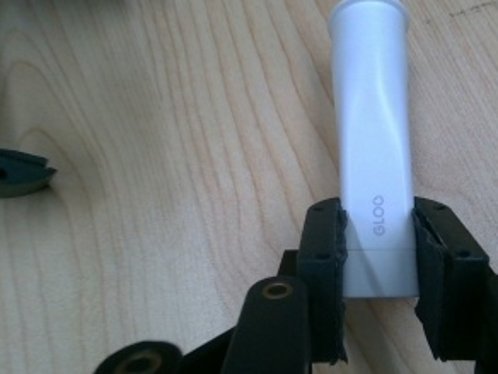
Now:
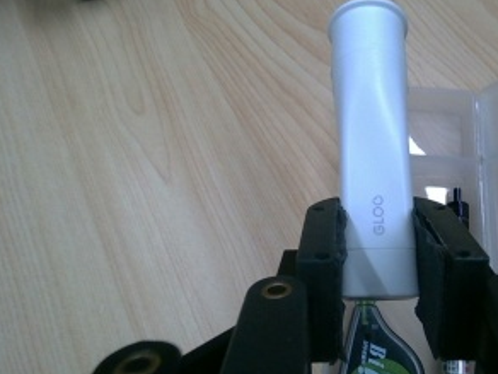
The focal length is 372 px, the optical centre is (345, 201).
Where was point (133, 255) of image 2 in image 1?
out of view
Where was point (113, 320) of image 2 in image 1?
out of view
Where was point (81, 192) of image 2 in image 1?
out of view
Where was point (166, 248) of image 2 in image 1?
out of view
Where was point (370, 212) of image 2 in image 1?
moved
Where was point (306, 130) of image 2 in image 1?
out of view
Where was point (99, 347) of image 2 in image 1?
out of view
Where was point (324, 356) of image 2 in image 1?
on the gripper
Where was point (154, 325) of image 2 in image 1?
out of view
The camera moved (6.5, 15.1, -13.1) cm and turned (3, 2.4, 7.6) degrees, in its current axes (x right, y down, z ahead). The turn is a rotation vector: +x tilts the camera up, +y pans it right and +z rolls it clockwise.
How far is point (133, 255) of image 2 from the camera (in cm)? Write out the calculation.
Match in image 1: out of view, so can't triangulate
Estimated depth ≈ 18.6 cm
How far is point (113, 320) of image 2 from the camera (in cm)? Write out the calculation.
Match in image 1: out of view, so can't triangulate
Estimated depth ≈ 17.5 cm
